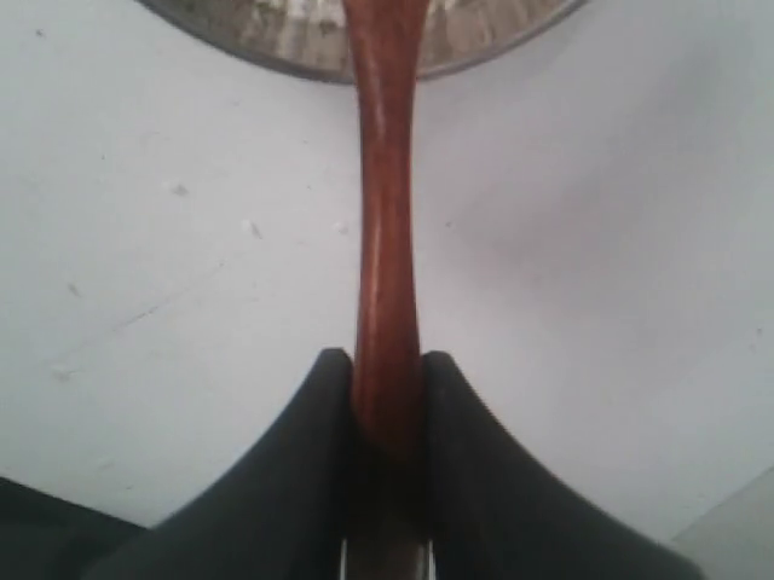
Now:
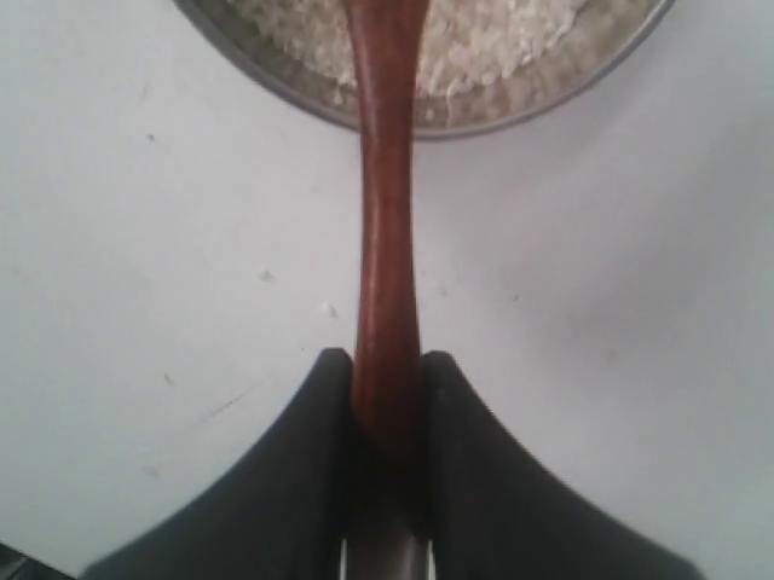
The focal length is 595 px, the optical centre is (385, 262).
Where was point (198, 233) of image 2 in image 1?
[103, 138]
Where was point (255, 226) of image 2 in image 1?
[169, 134]
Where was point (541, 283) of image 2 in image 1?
[475, 211]
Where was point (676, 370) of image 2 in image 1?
[595, 298]
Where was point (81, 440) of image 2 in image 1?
out of view
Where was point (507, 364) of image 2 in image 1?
[433, 288]
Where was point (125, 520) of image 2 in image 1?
[35, 421]
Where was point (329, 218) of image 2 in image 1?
[254, 130]
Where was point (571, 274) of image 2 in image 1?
[507, 204]
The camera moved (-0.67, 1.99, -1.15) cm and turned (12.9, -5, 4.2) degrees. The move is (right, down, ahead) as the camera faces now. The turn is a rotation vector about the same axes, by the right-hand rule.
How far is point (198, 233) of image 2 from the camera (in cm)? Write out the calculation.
In image 1: (103, 138)
Lens distortion: small
Corrected for the turn = (103, 138) rotated by (-12.9, 5, -4.2) degrees = (165, 294)
Disparity in y = 294 - 233 = 61 px
Pixels from centre = 294 - 262 = 32 px
Depth = (focal length × move down - pixels from centre × move ahead) / disparity = (595 × 1.99 - 32 × (-1.15)) / 61 = (1184.05 - (-36.8)) / 61 = 1220.85 / 61 = 20.0 cm
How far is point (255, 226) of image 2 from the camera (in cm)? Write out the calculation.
In image 1: (169, 134)
Lens distortion: small
Corrected for the turn = (169, 134) rotated by (-12.9, 5, -4.2) degrees = (226, 285)
Disparity in y = 285 - 226 = 59 px
Pixels from centre = 285 - 262 = 23 px
Depth = (focal length × move down - pixels from centre × move ahead) / disparity = (595 × 1.99 - 23 × (-1.15)) / 59 = (1184.05 - (-26.45)) / 59 = 1210.5 / 59 = 20.5 cm
